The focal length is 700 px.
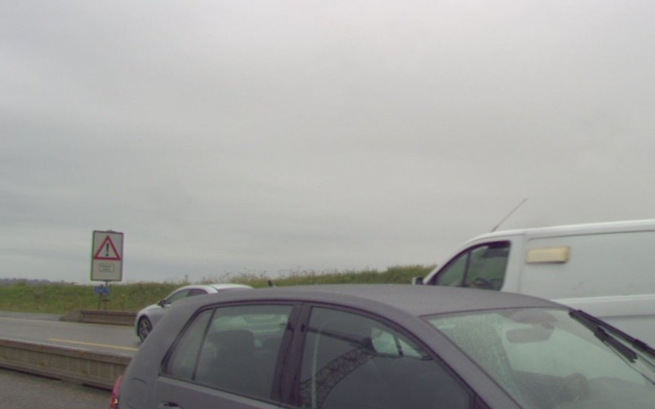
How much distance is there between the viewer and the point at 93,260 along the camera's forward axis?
2977cm

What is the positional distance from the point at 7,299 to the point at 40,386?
4718 centimetres

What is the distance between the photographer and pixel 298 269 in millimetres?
36989

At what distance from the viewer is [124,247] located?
32.8 meters

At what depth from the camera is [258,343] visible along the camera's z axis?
4.50 m

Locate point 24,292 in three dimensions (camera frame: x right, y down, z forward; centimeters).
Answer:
(-2206, 648, 5383)

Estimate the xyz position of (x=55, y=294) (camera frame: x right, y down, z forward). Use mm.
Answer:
(-18597, 6204, 50406)

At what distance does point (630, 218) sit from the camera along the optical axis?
5303 mm

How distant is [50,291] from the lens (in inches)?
2015

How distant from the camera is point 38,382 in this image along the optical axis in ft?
36.4

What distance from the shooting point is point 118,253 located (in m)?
30.4

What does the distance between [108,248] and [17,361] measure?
1832 centimetres

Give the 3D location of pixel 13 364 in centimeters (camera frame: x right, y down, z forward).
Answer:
(-525, 266, 1227)

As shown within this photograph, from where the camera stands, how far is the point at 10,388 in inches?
411
